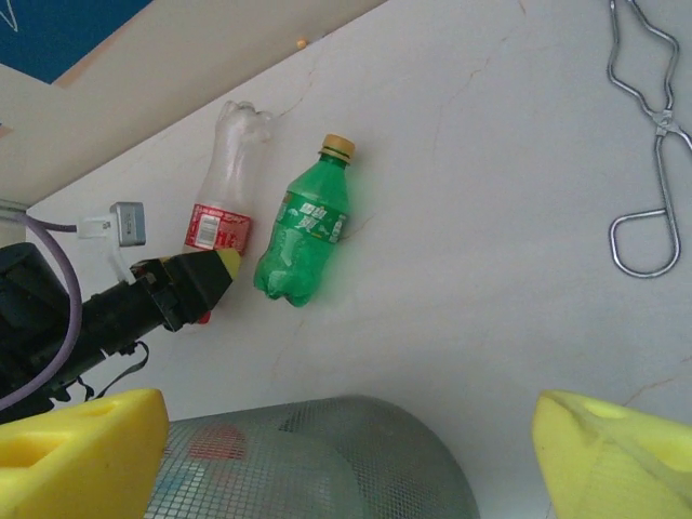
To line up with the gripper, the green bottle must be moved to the right in this image.
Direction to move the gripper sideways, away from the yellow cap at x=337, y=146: right.
